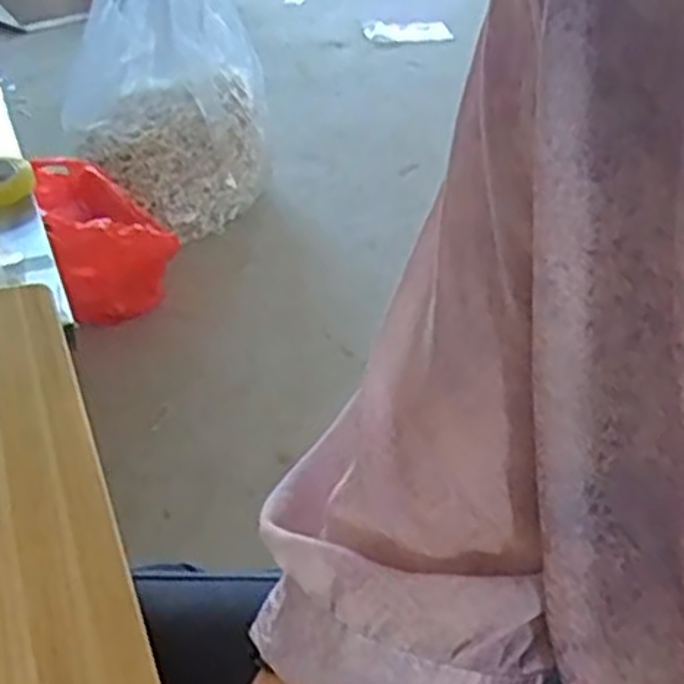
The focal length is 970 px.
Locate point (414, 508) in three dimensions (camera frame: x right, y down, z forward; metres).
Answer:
(0.023, 0.053, 0.307)

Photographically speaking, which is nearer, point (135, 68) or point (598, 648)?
point (598, 648)

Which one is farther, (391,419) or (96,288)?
(96,288)

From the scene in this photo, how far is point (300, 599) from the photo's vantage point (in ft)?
1.01

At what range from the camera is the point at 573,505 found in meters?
0.28

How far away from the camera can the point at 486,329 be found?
28.2 centimetres

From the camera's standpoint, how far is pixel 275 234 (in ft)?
6.08

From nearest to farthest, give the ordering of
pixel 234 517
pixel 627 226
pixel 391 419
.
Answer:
pixel 627 226
pixel 391 419
pixel 234 517

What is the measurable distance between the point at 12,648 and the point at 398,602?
30.0 cm

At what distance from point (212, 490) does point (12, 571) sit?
77.9 centimetres

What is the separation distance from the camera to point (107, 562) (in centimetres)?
56.5

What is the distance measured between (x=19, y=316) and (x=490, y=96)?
0.61 meters

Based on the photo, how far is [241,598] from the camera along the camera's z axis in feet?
1.82

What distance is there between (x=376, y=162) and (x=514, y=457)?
5.932 ft

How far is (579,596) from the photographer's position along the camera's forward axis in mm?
287

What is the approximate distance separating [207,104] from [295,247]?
0.33 m

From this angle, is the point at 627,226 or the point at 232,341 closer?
the point at 627,226

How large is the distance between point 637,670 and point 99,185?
160.6 cm

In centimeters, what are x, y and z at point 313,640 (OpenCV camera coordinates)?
(-0.9, 9.3, 30.1)

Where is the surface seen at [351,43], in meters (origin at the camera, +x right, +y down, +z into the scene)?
(0.025, -0.806, 2.629)

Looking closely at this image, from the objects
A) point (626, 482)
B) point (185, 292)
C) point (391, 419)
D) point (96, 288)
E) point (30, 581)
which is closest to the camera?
point (626, 482)

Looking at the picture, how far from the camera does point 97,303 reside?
1.52 metres

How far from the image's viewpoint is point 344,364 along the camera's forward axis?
150.8cm
